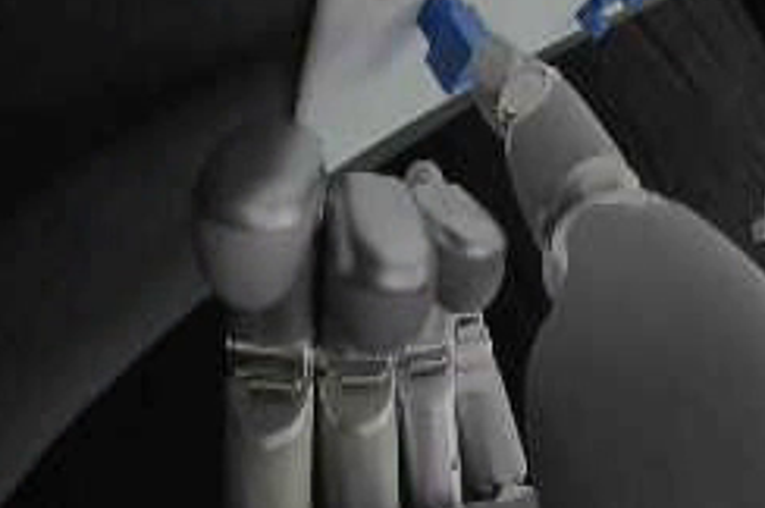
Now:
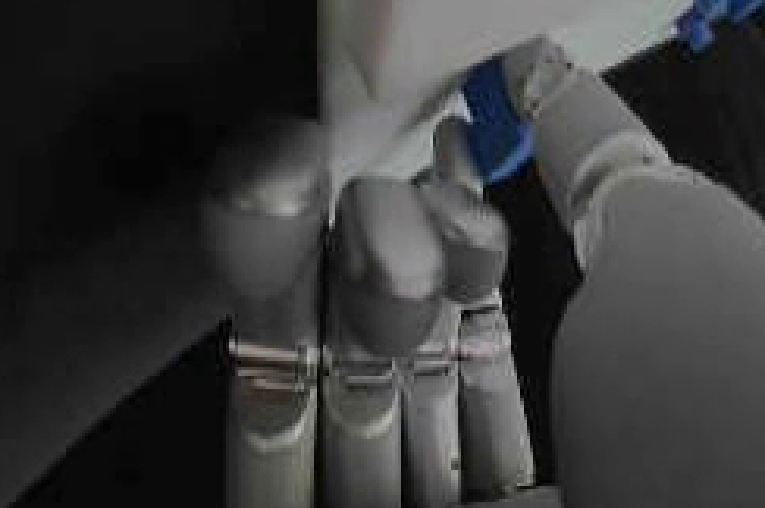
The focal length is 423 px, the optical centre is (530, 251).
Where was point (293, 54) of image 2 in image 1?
out of view
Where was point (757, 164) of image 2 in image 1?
[659, 160]
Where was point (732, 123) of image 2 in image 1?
[631, 125]
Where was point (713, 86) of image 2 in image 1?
[610, 93]
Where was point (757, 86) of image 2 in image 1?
[651, 88]
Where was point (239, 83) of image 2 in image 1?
out of view
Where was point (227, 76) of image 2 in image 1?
out of view
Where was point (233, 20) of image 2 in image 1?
out of view
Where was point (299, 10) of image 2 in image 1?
out of view
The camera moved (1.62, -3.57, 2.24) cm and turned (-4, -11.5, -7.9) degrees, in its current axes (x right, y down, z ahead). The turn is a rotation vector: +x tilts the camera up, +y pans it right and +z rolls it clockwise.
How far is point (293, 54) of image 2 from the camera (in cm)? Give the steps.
Match in image 1: out of view, so can't triangulate
Depth ≈ 7.1 cm
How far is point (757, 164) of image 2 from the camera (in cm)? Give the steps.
Match in image 1: (659, 160)
Lens distortion: too large to triangulate
Depth ≈ 110.2 cm
